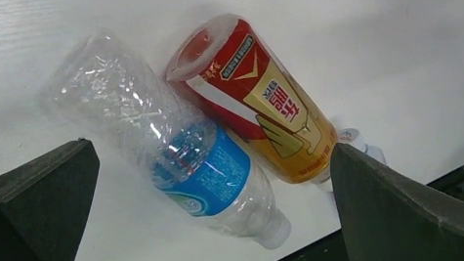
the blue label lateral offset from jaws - left 0.01 m
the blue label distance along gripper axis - 0.05 m
